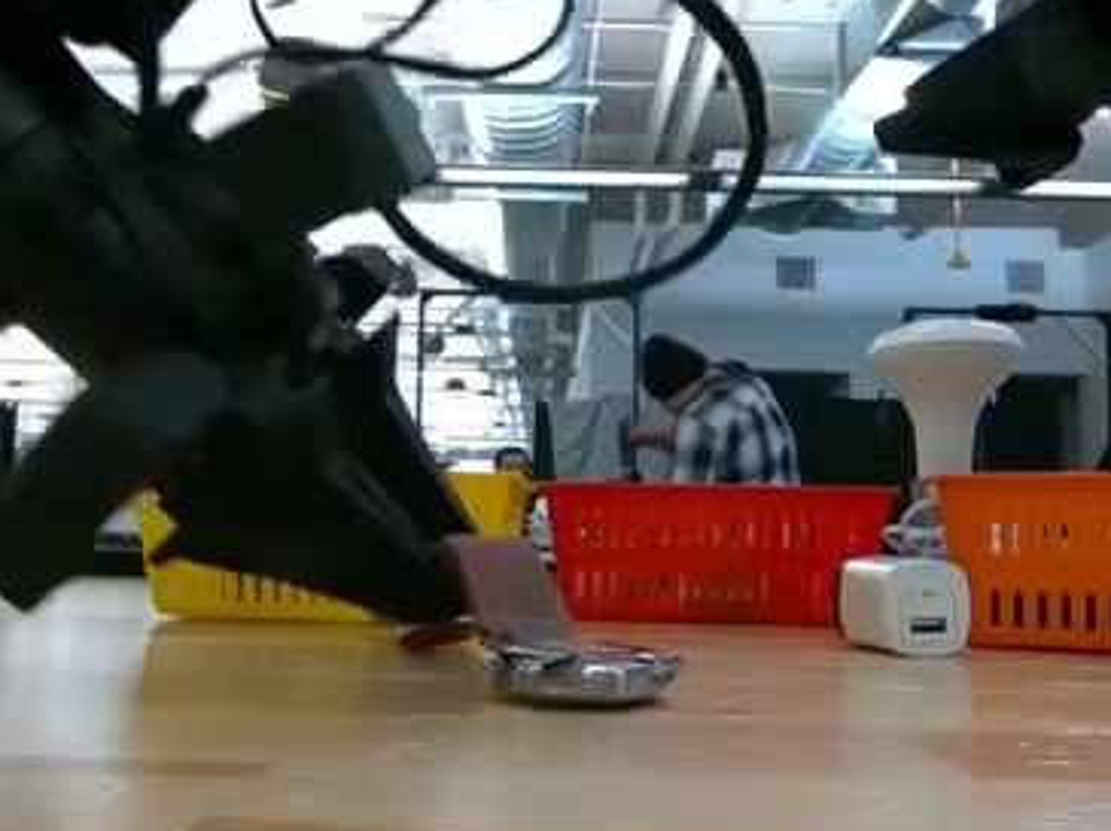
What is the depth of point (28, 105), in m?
0.234
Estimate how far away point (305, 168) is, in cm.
22.6
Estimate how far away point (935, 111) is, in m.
0.330
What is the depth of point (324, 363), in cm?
29.4
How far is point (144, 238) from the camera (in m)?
0.231
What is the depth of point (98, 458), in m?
0.178
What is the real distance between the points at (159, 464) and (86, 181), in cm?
9.3
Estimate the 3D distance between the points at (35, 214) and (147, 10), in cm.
5.6
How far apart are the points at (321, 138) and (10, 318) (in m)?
0.097
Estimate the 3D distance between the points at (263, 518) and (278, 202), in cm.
7.8
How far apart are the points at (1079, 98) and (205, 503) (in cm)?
29.3
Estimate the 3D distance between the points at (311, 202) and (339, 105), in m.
0.023
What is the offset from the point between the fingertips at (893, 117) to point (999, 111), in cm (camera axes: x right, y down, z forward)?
2.7, 0.5, -2.2
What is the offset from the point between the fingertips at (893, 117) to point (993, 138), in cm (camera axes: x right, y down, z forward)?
4.3, 0.2, 1.7
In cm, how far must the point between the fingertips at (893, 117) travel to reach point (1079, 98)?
5.8
